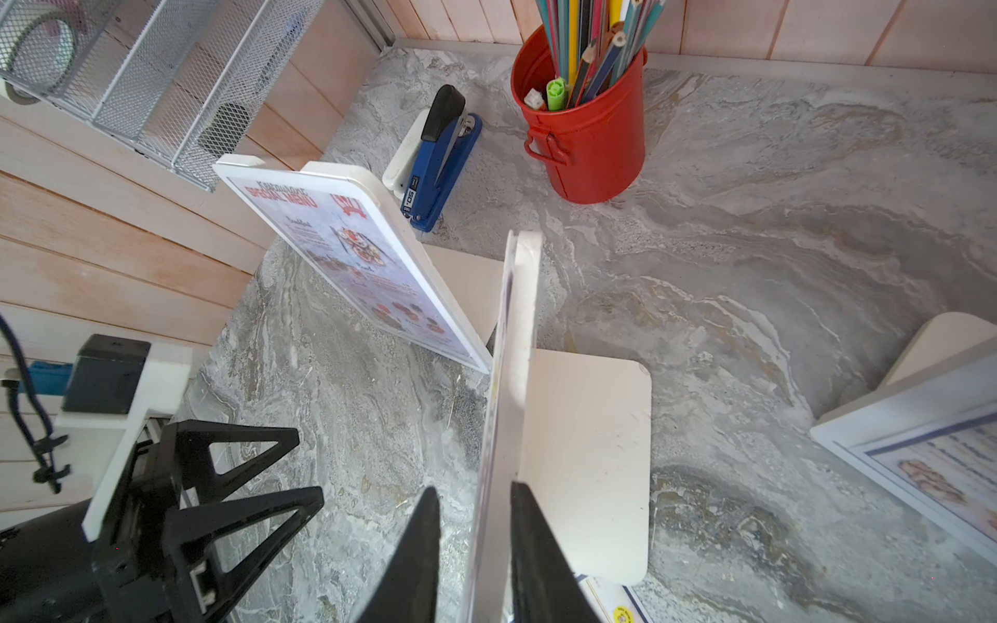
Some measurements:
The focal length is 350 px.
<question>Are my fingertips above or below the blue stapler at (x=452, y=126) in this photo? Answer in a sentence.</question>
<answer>In the photo, the fingertips are below the blue stapler at (x=452, y=126).</answer>
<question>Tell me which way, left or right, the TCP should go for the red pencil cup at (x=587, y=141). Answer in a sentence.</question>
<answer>Relative to my fingers, the red pencil cup at (x=587, y=141) is on my right.</answer>
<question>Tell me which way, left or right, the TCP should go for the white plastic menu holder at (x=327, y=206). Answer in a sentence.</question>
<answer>Relative to my fingers, the white plastic menu holder at (x=327, y=206) is on my left.</answer>
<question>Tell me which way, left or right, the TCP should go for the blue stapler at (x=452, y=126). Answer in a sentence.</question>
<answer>Relative to my fingers, the blue stapler at (x=452, y=126) is on my left.</answer>
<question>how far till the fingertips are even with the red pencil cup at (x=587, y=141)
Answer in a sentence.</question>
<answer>Counting only the direction the gripper points, the red pencil cup at (x=587, y=141) is ahead of the jaw tips by 9.2 inches.</answer>
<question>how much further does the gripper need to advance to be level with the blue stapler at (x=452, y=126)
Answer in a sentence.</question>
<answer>The fingertips would draw level with the blue stapler at (x=452, y=126) after a forward move of 15.5 inches.</answer>
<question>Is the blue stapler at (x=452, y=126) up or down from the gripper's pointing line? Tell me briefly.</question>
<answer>It's up.</answer>
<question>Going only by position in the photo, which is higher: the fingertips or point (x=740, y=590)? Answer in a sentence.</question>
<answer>In the photo, the fingertips appear higher than point (x=740, y=590).</answer>
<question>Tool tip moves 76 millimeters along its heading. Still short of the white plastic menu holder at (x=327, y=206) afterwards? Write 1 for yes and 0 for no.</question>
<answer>1</answer>
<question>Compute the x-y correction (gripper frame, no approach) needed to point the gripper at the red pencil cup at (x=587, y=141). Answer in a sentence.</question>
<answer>Move the gripper 3.2 inches to the right and 3.0 inches up.</answer>
